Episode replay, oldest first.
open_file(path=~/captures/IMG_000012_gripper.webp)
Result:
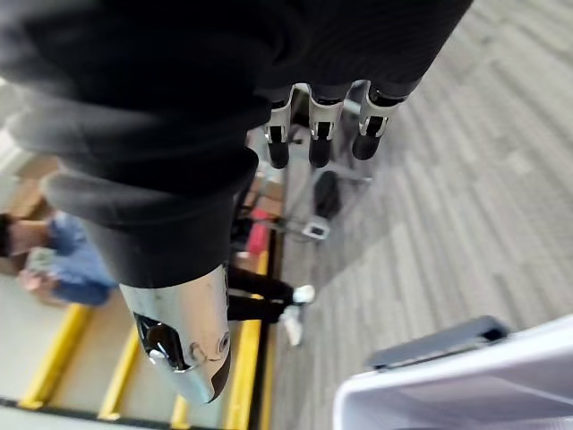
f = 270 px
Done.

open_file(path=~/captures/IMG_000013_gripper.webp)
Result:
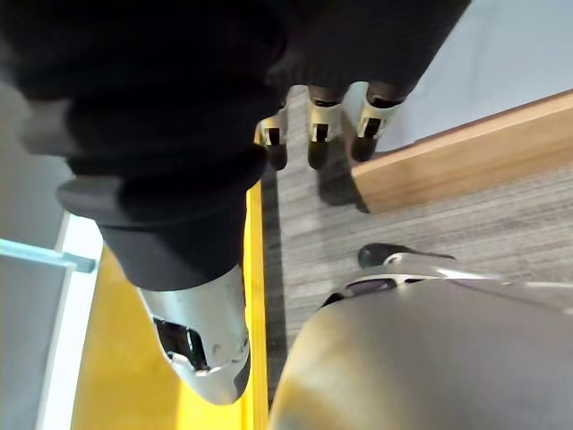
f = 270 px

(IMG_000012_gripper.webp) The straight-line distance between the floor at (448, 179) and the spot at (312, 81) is 104.9 cm.
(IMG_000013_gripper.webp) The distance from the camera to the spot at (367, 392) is 9.6 cm.
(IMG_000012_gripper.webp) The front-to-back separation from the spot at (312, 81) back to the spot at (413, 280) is 85.6 cm.
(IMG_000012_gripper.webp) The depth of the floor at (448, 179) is 94.5 cm.
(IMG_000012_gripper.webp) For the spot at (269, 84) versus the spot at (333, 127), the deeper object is the spot at (333, 127).
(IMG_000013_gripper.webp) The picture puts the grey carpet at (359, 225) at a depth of 59.8 cm.
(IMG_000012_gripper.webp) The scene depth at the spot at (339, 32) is 5.4 cm.
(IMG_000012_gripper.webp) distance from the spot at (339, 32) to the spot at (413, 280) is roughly 100.1 cm
